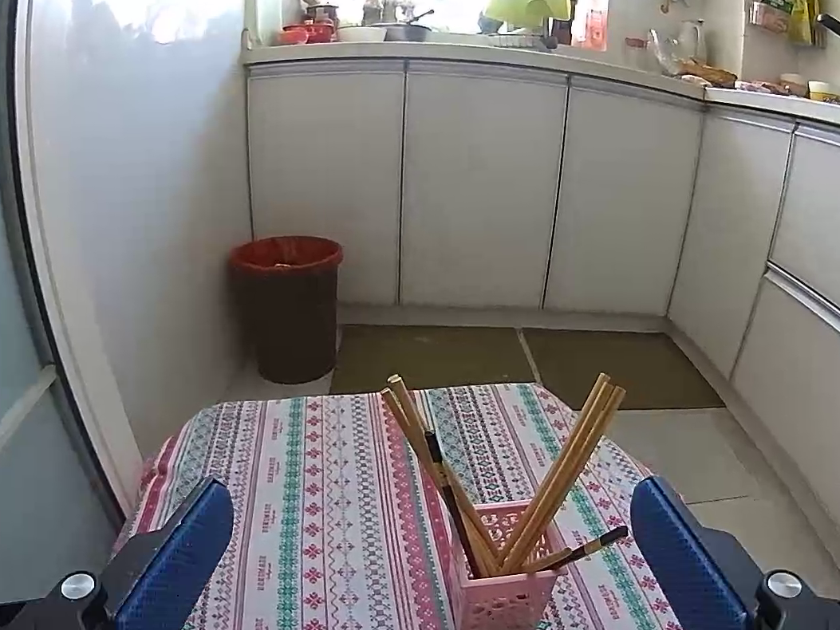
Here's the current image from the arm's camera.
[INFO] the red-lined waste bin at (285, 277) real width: 22.4 cm
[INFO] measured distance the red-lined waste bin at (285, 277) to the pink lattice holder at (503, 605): 83.4 cm
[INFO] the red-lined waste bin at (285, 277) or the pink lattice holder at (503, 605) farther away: The red-lined waste bin
